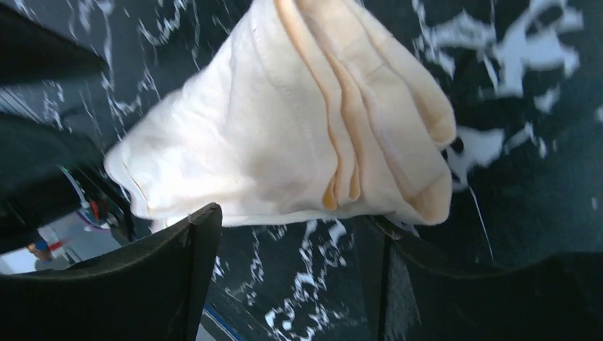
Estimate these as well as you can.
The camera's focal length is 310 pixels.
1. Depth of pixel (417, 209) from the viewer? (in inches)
4.8
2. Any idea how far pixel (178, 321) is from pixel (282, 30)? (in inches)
4.2
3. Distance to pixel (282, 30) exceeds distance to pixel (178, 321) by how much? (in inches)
0.8
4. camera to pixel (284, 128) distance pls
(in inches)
5.3
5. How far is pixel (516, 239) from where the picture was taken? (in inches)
4.5
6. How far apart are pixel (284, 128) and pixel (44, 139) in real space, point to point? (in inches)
4.3
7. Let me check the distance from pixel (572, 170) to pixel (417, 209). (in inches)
1.9
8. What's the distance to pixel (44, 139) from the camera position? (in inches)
5.4
